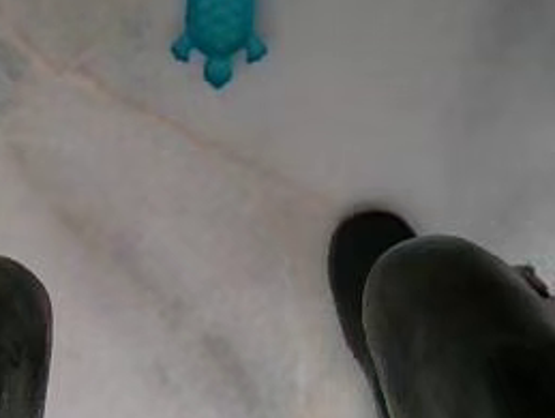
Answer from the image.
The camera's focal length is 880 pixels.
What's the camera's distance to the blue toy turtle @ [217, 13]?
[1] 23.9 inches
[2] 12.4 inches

[1]

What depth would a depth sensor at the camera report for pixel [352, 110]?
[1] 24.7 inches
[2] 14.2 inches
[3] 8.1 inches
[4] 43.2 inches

[1]

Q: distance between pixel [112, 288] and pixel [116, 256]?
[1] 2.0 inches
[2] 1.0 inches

[2]

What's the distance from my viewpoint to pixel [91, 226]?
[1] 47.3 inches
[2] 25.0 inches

[2]

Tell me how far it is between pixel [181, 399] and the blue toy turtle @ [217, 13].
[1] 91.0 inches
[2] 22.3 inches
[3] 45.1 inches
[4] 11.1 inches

[4]

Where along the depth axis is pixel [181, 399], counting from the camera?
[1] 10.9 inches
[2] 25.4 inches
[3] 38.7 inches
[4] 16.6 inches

[2]

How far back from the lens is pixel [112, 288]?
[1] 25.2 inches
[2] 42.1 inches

[1]

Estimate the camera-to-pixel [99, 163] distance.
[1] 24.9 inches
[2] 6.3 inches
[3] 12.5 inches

[1]

